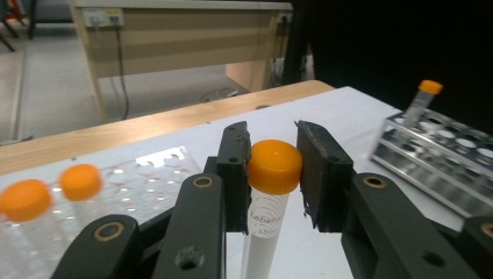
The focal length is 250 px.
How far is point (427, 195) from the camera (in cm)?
33.6
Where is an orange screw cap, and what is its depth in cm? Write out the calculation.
Location: (80, 183)
Opposite edges: (75, 166), (86, 197)
Size in the image = sqrt((86 - 75)^2 + (197 - 166)^2) = 33 px
Actual size: about 2.0 cm
Distance = focal length * actual size / size in the image = 250 * 2.0 / 33 = 15.2 cm
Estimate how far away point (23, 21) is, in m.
3.044
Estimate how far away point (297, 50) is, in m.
1.501
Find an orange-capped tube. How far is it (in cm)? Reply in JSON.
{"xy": [276, 162], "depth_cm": 9.3}
